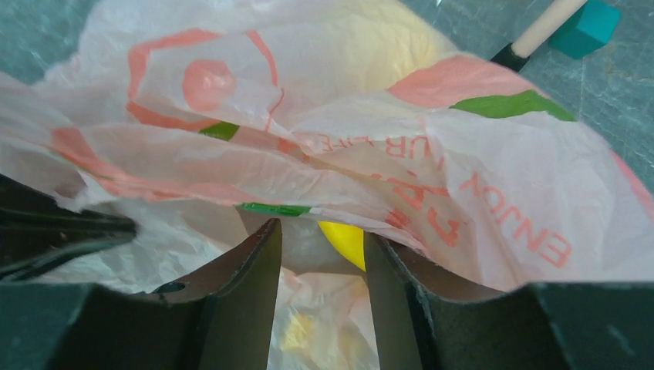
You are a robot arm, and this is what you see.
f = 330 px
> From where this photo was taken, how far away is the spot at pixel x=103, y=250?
0.197 m
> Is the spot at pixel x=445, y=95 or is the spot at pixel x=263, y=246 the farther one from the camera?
The spot at pixel x=445, y=95
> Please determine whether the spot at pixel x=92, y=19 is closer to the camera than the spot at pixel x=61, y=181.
No
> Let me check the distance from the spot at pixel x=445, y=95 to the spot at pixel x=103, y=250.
0.224 m
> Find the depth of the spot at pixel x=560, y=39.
0.238 m
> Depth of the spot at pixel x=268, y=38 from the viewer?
0.209 m
